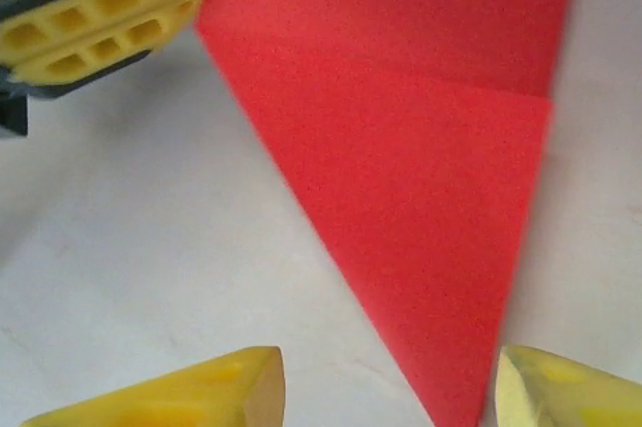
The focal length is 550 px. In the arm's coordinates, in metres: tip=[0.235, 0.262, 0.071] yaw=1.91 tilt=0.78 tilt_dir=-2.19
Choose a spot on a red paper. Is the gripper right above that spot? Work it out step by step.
Red paper: at (400, 124)
Going straight down, the gripper lands at: (499, 335)
Error right in the picture ≈ -0.022 m
Error up in the picture ≈ 0.057 m
Picture right, in the arm's axes = (cos(yaw), sin(yaw)) = (cos(1.91), sin(1.91)) = (-0.333, 0.943)
Picture up, in the arm's axes = (-sin(yaw), cos(yaw)) = (-0.943, -0.333)
Move = error right * picture right + error up * picture up = -0.022 * (-0.333, 0.943) + 0.057 * (-0.943, -0.333) = (-0.046, -0.040) m
Goal = tip + move = (0.235, 0.262) + (-0.046, -0.040) = (0.189, 0.222) m
Length of the move = sqrt((-0.046)^2 + (-0.040)^2) = 0.061 m
Lined up (within 0.02 m)? 0.061 >= 0.02, so no
